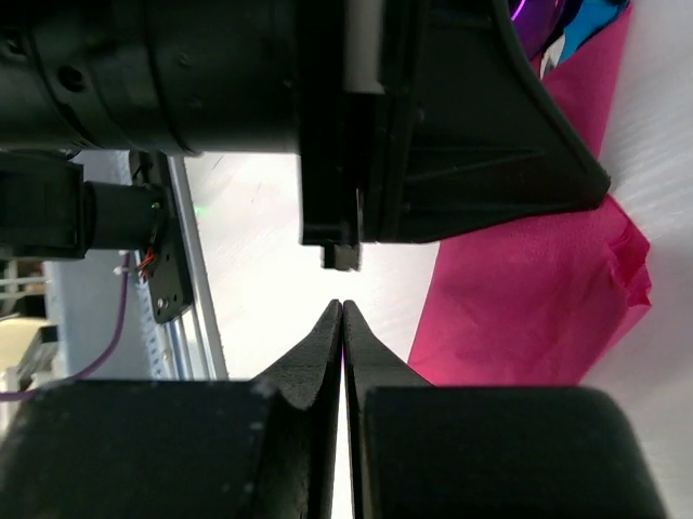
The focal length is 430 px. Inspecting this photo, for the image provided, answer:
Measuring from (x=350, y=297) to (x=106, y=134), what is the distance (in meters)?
0.158

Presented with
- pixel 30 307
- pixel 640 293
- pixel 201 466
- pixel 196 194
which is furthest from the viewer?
pixel 30 307

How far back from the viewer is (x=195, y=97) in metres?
0.096

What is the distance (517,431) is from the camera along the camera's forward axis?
0.032 m

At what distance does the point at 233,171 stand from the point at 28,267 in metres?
3.776

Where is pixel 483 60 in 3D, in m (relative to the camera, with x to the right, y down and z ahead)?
(0.033, -0.048, 0.102)

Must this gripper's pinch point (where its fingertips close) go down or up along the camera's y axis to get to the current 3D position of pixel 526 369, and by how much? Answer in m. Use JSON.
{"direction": "down", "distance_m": 0.025}

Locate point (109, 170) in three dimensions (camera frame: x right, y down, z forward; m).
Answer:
(-0.293, -0.109, 0.517)

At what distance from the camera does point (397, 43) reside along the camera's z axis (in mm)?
84

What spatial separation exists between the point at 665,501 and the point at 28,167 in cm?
40.6

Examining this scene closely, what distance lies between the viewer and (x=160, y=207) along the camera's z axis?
390 millimetres

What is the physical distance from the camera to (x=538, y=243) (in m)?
0.160

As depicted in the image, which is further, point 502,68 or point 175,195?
point 175,195

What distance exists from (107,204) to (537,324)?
0.348 metres

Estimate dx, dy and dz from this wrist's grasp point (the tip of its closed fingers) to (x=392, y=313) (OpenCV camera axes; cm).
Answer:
(2.6, 1.0, 6.9)

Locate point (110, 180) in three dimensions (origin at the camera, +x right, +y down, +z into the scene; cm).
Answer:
(-29.0, -9.7, 51.4)

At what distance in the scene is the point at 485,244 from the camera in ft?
0.576

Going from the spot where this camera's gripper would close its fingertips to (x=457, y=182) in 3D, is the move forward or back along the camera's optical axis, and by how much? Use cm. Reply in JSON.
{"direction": "back", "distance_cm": 1.9}

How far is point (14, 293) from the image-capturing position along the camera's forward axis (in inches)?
120.77

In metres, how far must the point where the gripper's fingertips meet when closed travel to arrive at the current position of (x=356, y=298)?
0.087

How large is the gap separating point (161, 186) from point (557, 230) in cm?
35.4

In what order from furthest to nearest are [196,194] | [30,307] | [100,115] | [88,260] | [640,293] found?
[30,307] → [88,260] → [196,194] → [640,293] → [100,115]

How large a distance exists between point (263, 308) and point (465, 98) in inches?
8.80

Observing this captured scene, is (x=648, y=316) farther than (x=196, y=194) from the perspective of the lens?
No

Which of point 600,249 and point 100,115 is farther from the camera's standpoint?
point 600,249

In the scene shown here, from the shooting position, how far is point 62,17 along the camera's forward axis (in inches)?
3.46

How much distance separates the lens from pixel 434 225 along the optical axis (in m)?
0.137
